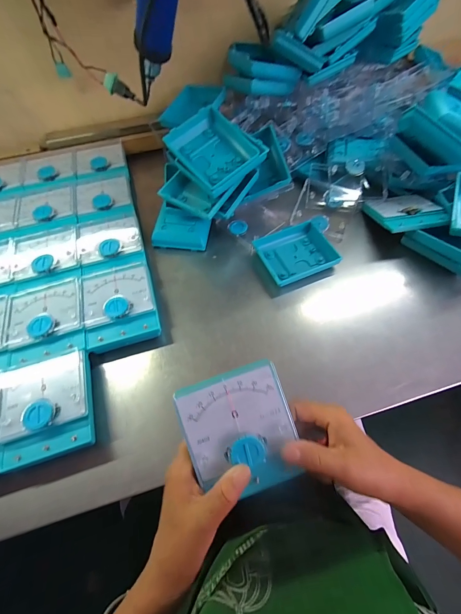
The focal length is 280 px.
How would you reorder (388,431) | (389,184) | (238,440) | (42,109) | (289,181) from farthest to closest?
(388,431) > (42,109) > (389,184) > (289,181) > (238,440)

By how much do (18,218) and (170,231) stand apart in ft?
0.870

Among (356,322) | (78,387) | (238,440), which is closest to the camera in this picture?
(238,440)

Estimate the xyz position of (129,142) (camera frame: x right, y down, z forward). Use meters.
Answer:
(-0.222, -0.359, 0.614)

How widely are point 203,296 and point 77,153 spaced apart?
0.411m

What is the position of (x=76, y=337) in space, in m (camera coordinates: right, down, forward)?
(-0.204, 0.041, 0.373)

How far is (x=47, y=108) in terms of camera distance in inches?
21.90

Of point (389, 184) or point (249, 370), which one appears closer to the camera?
point (249, 370)

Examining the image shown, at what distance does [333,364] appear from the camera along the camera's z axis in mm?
381

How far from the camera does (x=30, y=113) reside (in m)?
0.554

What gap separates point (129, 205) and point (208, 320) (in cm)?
25.9

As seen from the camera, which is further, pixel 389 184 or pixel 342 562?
pixel 389 184

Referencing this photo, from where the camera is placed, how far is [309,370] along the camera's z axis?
37.5 centimetres

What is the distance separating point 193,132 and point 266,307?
0.295 m

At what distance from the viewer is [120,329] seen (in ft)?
1.240

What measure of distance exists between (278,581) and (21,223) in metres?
0.602

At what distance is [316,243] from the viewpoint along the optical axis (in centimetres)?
47.1

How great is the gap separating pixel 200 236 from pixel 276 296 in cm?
16.2

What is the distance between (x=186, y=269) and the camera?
0.466 meters

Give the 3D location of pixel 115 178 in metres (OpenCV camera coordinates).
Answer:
(-0.220, -0.245, 0.536)

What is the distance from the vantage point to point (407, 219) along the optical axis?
0.443 meters

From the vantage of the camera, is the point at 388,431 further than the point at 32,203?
Yes

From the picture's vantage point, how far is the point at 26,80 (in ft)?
1.720
